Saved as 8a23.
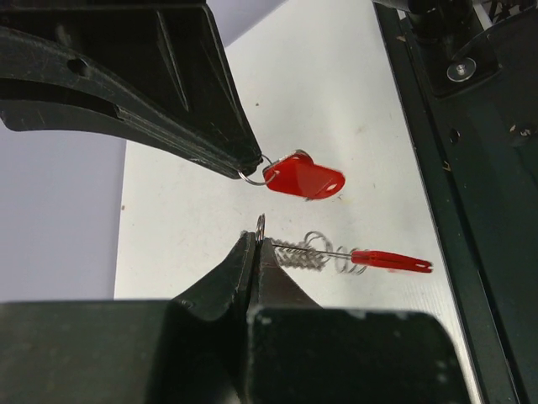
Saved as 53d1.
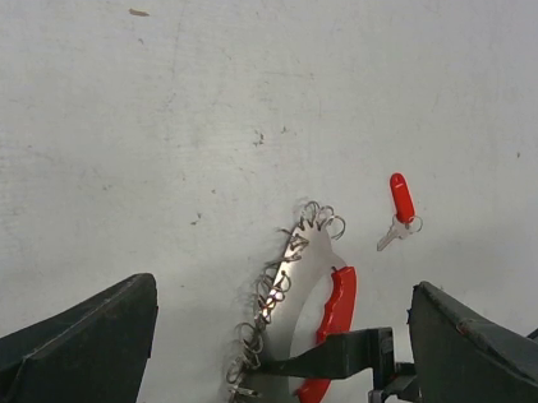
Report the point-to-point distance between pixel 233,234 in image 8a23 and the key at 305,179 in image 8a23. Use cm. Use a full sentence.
The key at 305,179 in image 8a23 lies at a distance from pixel 233,234 in image 8a23 of about 41.4 centimeters.

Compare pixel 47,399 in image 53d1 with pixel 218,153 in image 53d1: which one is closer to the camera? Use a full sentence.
Pixel 47,399 in image 53d1 and pixel 218,153 in image 53d1 differ in depth, and the closer of them is pixel 47,399 in image 53d1.

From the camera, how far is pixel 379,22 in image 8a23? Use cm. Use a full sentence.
Seen from the camera, pixel 379,22 in image 8a23 lies at a depth of 48.5 centimeters.

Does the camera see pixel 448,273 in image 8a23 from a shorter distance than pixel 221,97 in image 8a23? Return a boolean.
False

